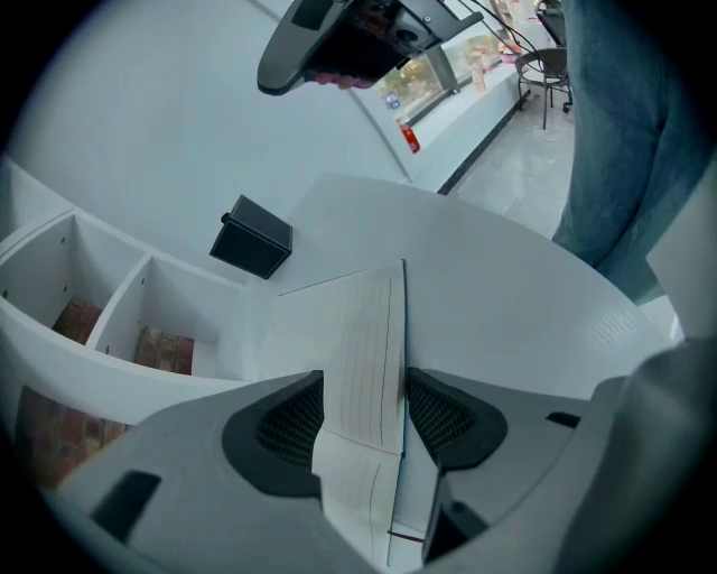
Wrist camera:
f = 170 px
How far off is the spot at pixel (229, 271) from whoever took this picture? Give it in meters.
Its depth is about 0.614 meters.

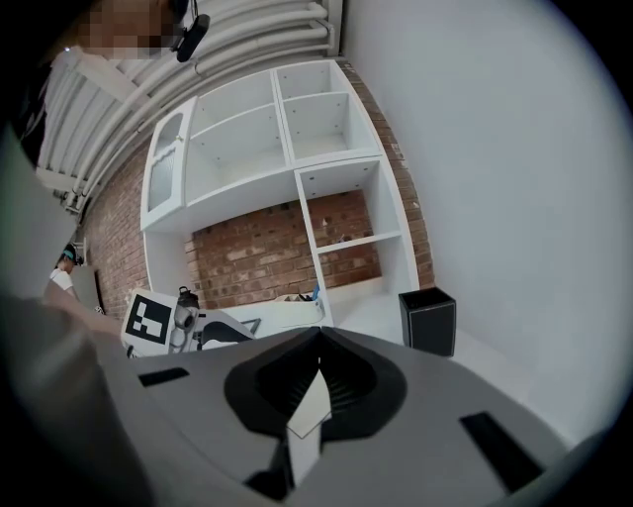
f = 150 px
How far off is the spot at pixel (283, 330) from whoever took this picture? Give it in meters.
Its depth is about 0.499 meters.

